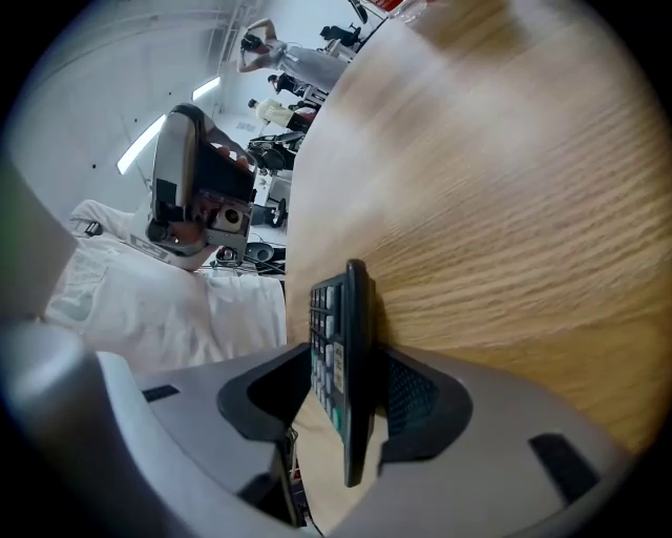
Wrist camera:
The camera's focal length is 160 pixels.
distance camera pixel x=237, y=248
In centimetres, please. 20.0 cm.
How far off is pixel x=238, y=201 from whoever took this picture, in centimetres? Roughly 16.0 cm.
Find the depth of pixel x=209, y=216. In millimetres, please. Looks like 156 mm.
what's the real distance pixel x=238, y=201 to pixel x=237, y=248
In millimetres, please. Around 70 mm, point to point.
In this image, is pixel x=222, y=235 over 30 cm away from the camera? no
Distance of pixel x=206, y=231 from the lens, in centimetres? Pixel x=206, y=231 sits about 15.9 cm away.
